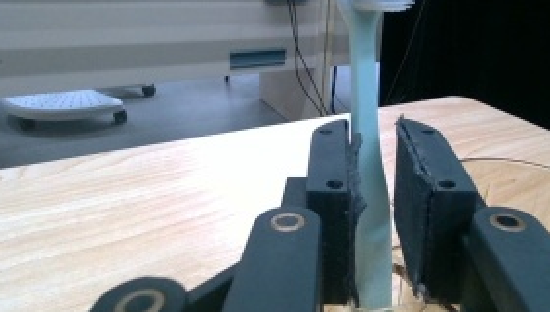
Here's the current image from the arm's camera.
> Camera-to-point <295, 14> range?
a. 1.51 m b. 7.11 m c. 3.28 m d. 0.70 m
a
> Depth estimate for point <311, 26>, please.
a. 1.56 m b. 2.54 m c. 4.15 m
a
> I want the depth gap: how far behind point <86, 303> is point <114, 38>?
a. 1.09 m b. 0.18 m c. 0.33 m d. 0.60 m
a
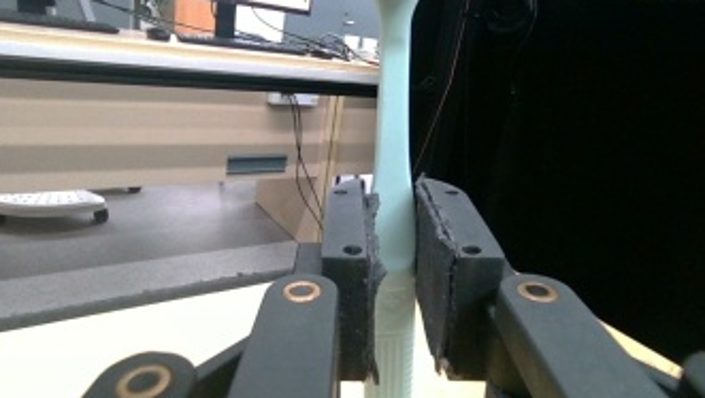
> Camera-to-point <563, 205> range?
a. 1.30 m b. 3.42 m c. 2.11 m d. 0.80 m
a
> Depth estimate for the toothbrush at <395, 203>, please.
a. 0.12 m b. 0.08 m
a
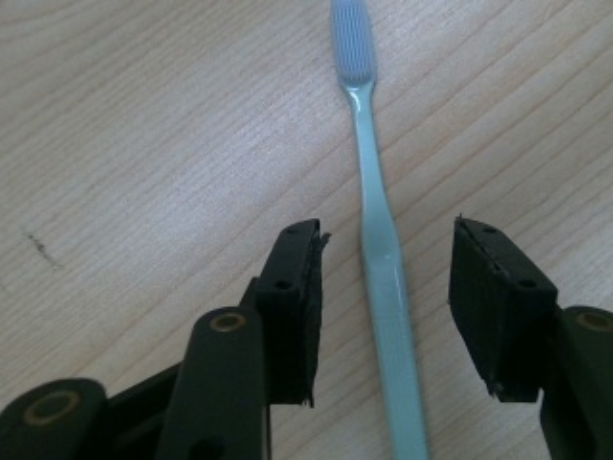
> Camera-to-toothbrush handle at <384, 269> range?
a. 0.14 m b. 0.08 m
a
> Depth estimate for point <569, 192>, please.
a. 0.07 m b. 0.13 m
b
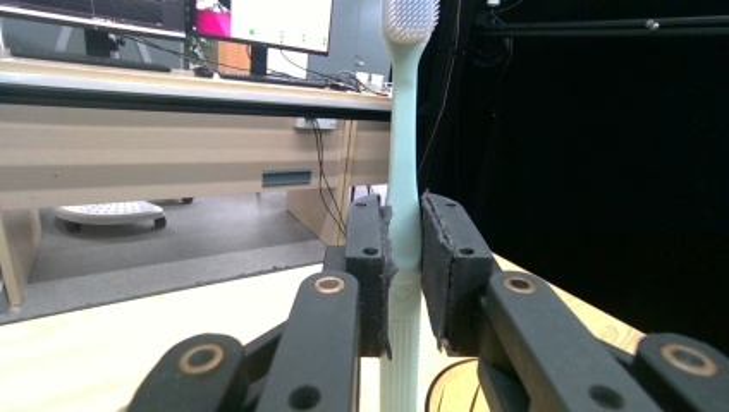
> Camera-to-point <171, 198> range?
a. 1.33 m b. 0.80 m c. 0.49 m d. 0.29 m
a
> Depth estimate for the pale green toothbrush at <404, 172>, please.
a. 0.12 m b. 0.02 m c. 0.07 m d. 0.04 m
a
